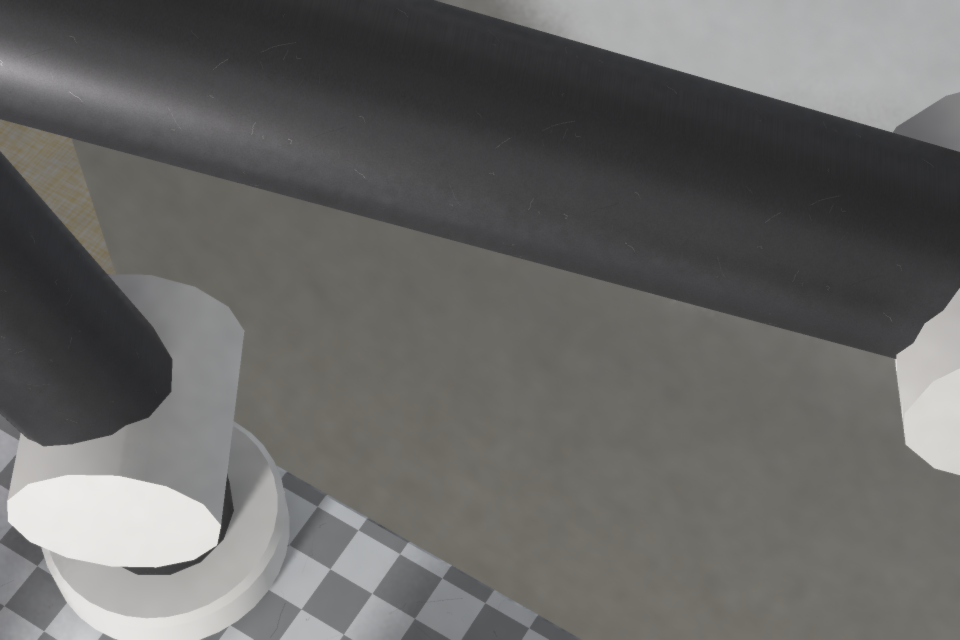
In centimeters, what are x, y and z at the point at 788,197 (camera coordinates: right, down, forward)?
(10.8, -4.3, 57.9)

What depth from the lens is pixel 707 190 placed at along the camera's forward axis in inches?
22.61

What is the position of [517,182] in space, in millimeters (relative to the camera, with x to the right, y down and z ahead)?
(13, -47, 569)

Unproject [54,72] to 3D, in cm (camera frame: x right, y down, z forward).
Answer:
(-14.1, -8.2, 54.9)

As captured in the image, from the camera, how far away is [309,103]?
556mm

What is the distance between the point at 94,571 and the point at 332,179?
436 millimetres

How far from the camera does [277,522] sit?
947mm

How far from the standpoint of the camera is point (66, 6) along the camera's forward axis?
54.3 centimetres

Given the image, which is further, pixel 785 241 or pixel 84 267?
pixel 84 267

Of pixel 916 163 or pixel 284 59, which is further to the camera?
pixel 916 163

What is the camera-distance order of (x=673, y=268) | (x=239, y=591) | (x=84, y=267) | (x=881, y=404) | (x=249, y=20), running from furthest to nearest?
(x=881, y=404), (x=239, y=591), (x=84, y=267), (x=673, y=268), (x=249, y=20)

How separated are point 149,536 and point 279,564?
0.424ft

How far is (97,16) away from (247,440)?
1.518ft

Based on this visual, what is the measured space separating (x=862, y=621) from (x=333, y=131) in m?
1.04

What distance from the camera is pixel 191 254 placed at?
5.445 feet

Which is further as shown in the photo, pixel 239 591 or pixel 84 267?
pixel 239 591

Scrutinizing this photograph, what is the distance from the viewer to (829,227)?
0.58m

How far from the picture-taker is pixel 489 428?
1.58 m

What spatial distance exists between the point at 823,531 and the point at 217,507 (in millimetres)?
697

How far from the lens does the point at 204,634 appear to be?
937 mm

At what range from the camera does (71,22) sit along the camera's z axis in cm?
54.3

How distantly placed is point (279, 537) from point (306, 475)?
101.0cm

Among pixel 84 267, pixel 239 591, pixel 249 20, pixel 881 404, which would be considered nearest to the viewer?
pixel 249 20
